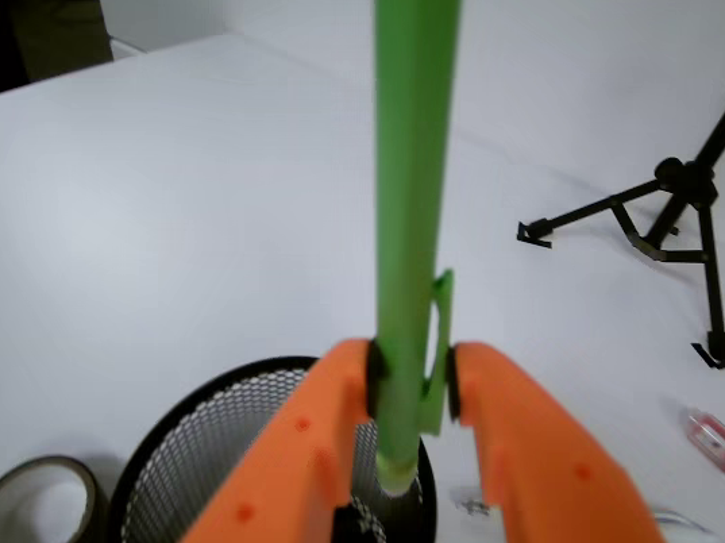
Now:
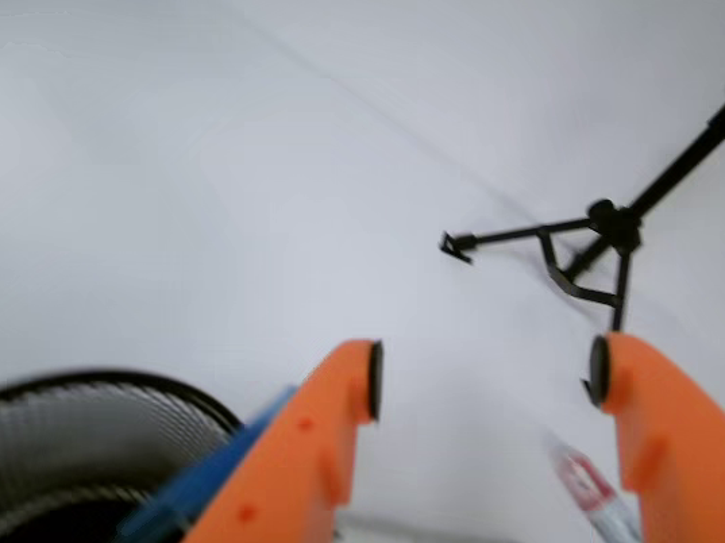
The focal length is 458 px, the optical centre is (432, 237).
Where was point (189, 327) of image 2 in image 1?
[318, 337]
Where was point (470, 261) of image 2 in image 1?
[549, 245]
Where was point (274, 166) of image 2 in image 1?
[359, 196]
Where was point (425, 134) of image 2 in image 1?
[485, 138]
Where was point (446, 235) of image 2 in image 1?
[520, 225]
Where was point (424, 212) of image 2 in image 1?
[497, 209]
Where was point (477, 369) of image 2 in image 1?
[573, 342]
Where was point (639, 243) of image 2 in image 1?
[715, 195]
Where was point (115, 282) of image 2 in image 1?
[256, 310]
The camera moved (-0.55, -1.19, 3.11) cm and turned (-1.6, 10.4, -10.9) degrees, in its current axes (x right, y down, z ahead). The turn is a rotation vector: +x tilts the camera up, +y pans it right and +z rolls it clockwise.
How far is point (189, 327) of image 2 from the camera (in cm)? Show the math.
Same point in image 1: (318, 337)
Lens distortion: small
Without the rotation = (318, 337) rotated by (1.6, -10.4, 10.9) degrees = (209, 297)
Parallax in y = 297 - 327 = -30 px
Pixels from centre = 297 - 237 = 60 px
Depth = (focal length * move down - pixels from centre * move ahead) / parallax = (458 * (-1.19) - 60 * 3.11) / (-30) = (-545.02 - 186.6) / (-30) = -731.62 / (-30) = 24.4 cm
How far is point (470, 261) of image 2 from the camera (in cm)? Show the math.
Same point in image 1: (549, 245)
Lens distortion: small
Without the rotation = (549, 245) rotated by (1.6, -10.4, 10.9) degrees = (462, 246)
Parallax in y = 246 - 261 = -15 px
Pixels from centre = 246 - 237 = 9 px
Depth = (focal length * move down - pixels from centre * move ahead) / parallax = (458 * (-1.19) - 9 * 3.11) / (-15) = (-545.02 - 27.99) / (-15) = -573.01 / (-15) = 38.2 cm
